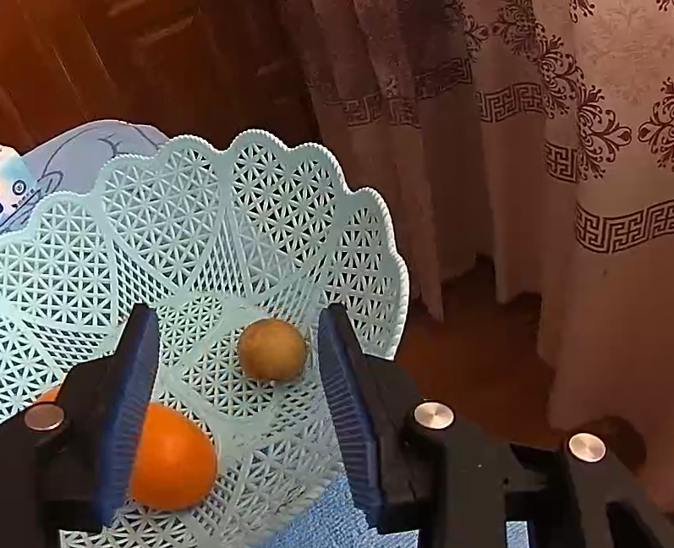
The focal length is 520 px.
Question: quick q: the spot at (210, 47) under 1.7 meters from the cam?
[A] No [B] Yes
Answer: B

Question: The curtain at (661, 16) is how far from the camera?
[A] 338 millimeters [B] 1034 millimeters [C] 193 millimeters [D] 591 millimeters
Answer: A

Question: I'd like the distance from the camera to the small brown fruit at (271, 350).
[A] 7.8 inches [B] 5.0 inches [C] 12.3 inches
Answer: A

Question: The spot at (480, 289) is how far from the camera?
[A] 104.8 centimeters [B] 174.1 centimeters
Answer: A

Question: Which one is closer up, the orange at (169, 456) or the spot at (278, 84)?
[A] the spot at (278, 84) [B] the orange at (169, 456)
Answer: B

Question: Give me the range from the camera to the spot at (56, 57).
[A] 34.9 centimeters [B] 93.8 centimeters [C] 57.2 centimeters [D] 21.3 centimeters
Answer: B

